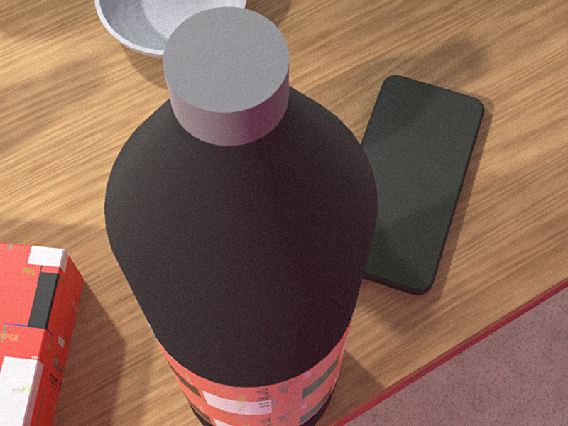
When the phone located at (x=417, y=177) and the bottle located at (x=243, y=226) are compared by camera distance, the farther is the phone.
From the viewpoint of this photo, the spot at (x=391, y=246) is 50.6 cm away.
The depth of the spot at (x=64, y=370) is 48.2 cm.
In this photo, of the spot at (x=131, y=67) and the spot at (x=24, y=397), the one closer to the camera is the spot at (x=24, y=397).
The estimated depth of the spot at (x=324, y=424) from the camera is 47.1 cm.
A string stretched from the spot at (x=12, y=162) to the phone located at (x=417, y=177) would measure 25.7 cm.
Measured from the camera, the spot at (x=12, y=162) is 53.8 cm away.
